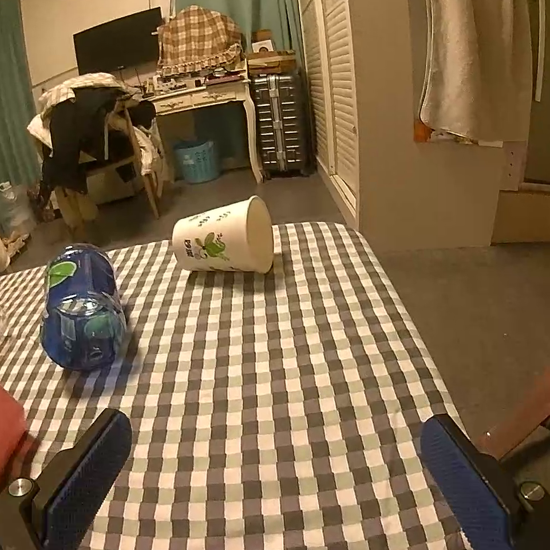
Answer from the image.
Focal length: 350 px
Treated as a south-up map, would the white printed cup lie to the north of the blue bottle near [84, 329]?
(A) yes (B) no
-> B
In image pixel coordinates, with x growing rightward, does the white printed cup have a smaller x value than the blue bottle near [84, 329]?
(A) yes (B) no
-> B
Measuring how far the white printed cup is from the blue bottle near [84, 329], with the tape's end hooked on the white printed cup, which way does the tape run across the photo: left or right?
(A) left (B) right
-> A
